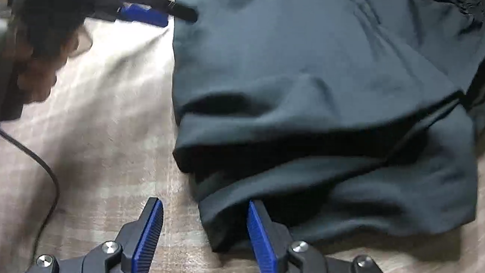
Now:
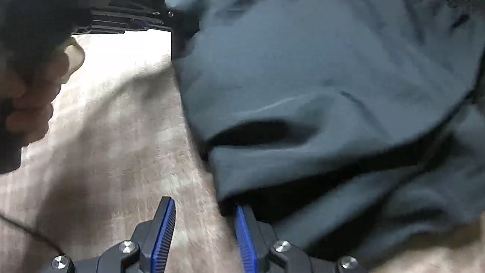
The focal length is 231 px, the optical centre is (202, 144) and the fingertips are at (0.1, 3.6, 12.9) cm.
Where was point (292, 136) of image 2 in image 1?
[250, 109]
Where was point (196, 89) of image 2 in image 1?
[185, 69]
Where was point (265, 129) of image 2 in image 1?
[229, 102]
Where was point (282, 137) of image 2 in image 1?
[242, 110]
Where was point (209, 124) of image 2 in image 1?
[186, 96]
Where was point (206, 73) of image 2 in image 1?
[197, 56]
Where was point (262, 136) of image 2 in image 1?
[225, 108]
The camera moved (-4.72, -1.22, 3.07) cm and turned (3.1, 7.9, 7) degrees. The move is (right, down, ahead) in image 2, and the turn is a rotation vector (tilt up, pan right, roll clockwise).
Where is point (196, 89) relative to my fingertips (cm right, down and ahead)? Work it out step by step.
In image 1: (185, 69)
Lens distortion: small
With the camera's turn undone = (185, 69) rotated by (-3.1, -7.9, -7) degrees = (145, 86)
Shift in x = 145 - 196 = -51 px
Pixels from centre = 145 - 202 = -57 px
Depth = (focal length * move right - pixels from centre * move ahead) / shift = (231 * (-4.72) - (-57) * 3.07) / (-51) = (-1090.32 - (-174.99)) / (-51) = -915.33 / (-51) = 17.9 cm
Right of the camera = (x - centre x) * depth / focal length = (196 - 202) * 17.9 / 231 = -0.5 cm
Down from the camera = (y - centre y) * depth / focal length = (89 - 144) * 17.9 / 231 = -4.3 cm
From the fingertips = (right, down, depth) - fingertips = (-0.5, -4.3, 17.9) - (0.1, 3.6, 12.9) = (-0.6, -7.9, 5.0) cm
Would closing now pinch that exact spot? no
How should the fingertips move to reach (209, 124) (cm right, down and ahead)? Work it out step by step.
In image 1: (186, 96)
Lens distortion: small
With the camera's turn undone = (186, 96) rotated by (-3.1, -7.9, -7) degrees = (149, 112)
Shift in x = 149 - 209 = -60 px
Pixels from centre = 149 - 202 = -53 px
Depth = (focal length * move right - pixels from centre * move ahead) / shift = (231 * (-4.72) - (-53) * 3.07) / (-60) = (-1090.32 - (-162.71)) / (-60) = -927.61 / (-60) = 15.5 cm
Right of the camera = (x - centre x) * depth / focal length = (209 - 202) * 15.5 / 231 = 0.5 cm
Down from the camera = (y - centre y) * depth / focal length = (124 - 144) * 15.5 / 231 = -1.3 cm
From the fingertips = (right, down, depth) - fingertips = (0.5, -1.3, 15.5) - (0.1, 3.6, 12.9) = (0.4, -4.9, 2.6) cm
Would closing now pinch that exact spot? no
